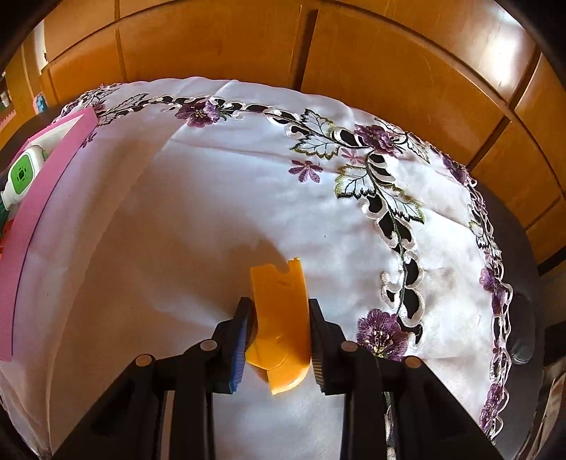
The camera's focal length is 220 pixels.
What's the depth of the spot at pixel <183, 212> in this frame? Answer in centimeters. The depth is 14.2 cm.
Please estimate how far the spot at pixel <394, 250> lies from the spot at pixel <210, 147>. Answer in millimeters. Somewhere around 178 mm.
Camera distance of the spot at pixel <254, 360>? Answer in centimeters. Maybe 9.6 cm.
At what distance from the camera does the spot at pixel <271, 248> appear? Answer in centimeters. I'd say 14.0 cm.
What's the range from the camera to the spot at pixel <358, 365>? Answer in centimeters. Roughly 6.7 cm from the viewpoint.
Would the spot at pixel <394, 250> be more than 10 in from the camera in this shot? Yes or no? no
